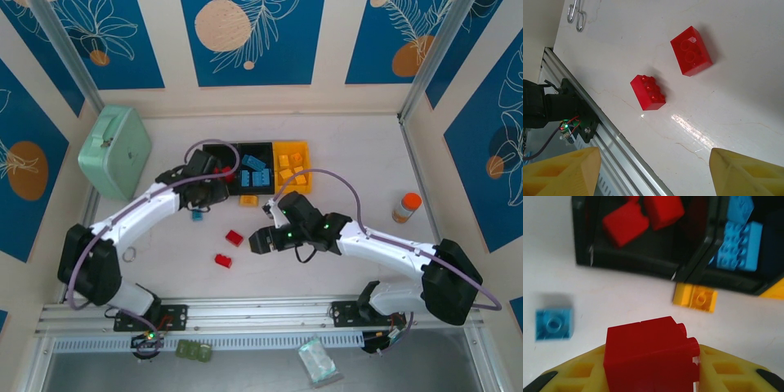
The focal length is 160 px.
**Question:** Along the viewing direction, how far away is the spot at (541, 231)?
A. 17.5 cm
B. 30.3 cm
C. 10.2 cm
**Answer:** A

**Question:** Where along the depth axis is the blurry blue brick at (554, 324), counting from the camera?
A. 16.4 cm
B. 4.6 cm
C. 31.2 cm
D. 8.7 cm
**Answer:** A

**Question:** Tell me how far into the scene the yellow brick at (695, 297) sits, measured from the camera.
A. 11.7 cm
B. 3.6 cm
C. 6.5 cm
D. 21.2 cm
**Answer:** D

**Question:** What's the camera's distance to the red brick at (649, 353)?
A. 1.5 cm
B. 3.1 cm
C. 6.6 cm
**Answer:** C

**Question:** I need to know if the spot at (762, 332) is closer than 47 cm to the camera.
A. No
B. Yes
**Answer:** B

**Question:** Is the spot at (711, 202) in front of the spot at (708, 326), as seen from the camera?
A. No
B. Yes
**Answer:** B

